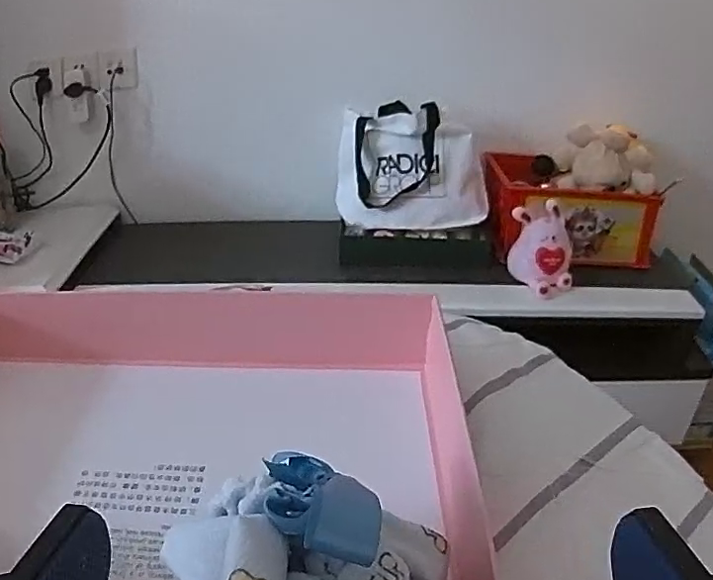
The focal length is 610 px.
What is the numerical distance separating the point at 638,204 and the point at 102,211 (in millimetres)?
1156

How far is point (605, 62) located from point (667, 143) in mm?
253

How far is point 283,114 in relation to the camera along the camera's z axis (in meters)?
1.25

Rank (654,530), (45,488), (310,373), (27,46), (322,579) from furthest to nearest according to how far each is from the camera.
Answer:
(27,46), (310,373), (45,488), (322,579), (654,530)

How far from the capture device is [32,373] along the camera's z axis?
0.33 meters

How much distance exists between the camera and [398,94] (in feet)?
4.06

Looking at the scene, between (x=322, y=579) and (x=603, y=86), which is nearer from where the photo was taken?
(x=322, y=579)

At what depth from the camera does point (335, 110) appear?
4.108ft

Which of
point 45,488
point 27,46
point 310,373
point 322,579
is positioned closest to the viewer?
point 322,579

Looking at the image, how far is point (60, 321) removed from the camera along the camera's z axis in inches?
12.99

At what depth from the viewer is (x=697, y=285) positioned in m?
1.23

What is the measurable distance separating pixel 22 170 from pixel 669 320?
1443 mm

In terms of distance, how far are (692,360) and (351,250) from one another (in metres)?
0.75

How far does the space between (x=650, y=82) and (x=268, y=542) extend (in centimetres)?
138.6

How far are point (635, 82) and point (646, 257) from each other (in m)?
0.40

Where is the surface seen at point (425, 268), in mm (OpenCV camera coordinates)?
(132, -41, 1164)

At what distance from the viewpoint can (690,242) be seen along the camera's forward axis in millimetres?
1411

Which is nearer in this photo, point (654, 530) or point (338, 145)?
point (654, 530)

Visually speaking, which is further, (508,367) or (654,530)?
(508,367)

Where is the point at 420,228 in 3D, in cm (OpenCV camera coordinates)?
(12.5, -12.2, 118.8)

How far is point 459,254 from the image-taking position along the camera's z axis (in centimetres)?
117.7

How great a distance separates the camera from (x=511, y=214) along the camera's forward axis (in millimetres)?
1136

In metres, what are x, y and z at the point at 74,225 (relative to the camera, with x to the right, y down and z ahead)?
(-0.615, -0.151, 1.235)
